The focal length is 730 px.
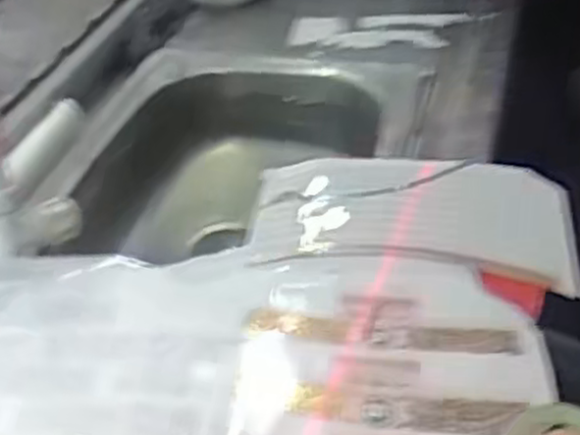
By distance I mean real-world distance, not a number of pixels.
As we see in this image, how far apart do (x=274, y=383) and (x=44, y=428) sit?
0.163m

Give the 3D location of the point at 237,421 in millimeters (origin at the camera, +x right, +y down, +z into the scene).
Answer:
(-35, 137, 485)

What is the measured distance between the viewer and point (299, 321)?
21.67 inches

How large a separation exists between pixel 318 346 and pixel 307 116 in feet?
1.511

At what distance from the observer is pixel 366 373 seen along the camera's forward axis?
1.671ft

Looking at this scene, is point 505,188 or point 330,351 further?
point 505,188

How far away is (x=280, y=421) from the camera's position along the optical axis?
1.582ft

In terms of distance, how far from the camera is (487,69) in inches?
35.11

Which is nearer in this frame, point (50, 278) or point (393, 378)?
point (393, 378)

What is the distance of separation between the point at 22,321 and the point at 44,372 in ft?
0.198

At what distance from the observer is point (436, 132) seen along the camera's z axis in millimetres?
782

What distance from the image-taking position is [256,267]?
0.612 metres

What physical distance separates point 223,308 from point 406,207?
19.9 centimetres

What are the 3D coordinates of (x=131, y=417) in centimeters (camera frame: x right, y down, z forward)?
(-10.8, 13.9, 48.8)

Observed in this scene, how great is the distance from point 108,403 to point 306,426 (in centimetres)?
14.1

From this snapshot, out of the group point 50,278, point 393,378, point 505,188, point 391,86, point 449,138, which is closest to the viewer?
point 393,378

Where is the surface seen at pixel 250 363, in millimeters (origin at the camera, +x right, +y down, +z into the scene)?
(-28, 105, 523)

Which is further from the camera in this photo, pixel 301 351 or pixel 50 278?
pixel 50 278

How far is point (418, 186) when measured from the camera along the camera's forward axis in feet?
2.283

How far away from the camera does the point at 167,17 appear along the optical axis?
1103 mm

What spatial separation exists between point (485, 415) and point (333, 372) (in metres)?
0.098

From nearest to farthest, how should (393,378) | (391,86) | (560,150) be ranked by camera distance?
(393,378), (391,86), (560,150)

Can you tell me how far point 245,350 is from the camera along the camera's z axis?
0.535 m
